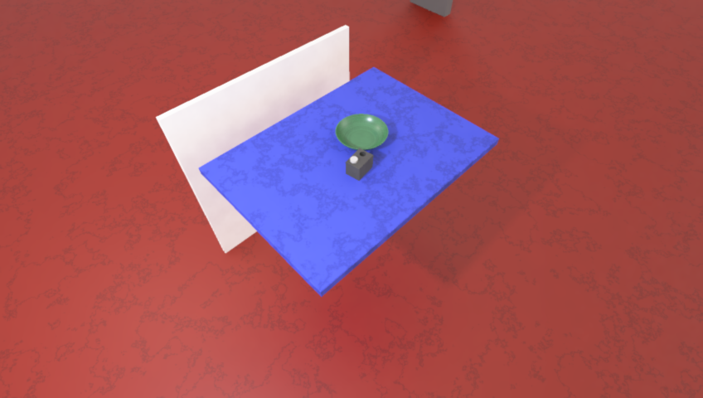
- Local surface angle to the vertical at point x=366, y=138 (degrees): 90
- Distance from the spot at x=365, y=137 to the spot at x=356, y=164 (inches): 7.1
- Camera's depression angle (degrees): 52
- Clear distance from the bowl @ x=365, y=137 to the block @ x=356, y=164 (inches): 0.3
